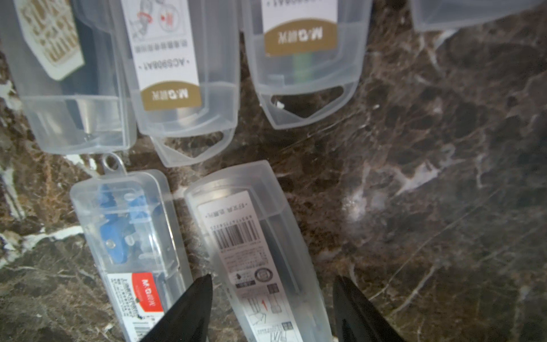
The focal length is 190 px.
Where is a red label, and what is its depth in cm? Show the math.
Position in the image: (145, 289)
Edge pixels: (139, 273), (152, 312)
Size in the image = sqrt((152 - 139)**2 + (312 - 273)**2) = 41 px
Physical size ~ 2.3 cm
Depth = focal length * physical size / size in the image = 190 * 2.3 / 41 = 10.7 cm
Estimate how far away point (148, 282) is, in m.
0.100
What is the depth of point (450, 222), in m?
0.094
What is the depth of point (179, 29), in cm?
6.6
